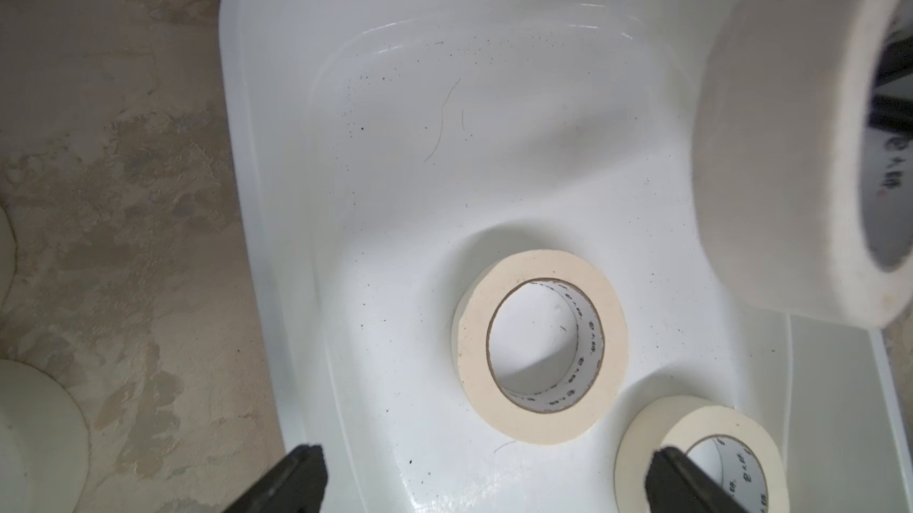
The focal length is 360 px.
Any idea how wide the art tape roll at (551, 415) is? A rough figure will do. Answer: Approximately 11cm.
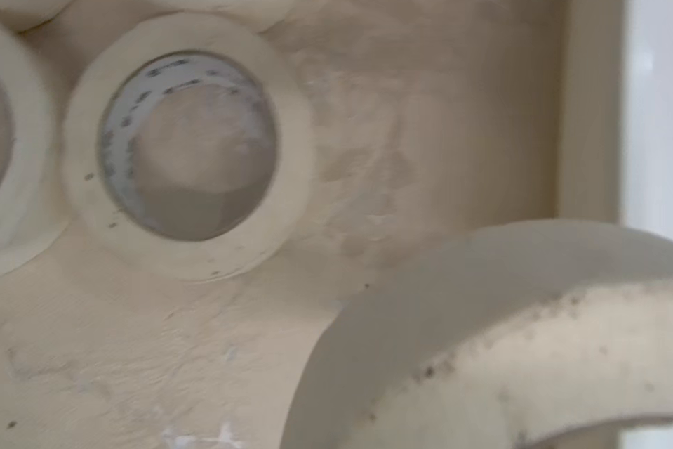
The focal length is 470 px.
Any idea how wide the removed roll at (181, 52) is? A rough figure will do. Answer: Approximately 11cm.
